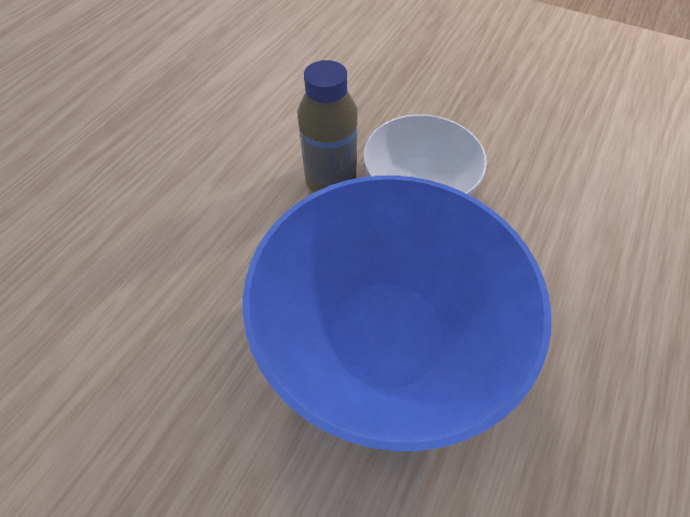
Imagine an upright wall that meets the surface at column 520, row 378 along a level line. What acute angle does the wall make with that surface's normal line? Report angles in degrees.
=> 75
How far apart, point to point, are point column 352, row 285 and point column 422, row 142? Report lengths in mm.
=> 157
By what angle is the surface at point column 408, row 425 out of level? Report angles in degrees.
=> 55
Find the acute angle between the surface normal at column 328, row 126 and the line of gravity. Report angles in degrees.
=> 66
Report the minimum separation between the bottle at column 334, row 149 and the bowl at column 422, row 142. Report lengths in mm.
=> 6
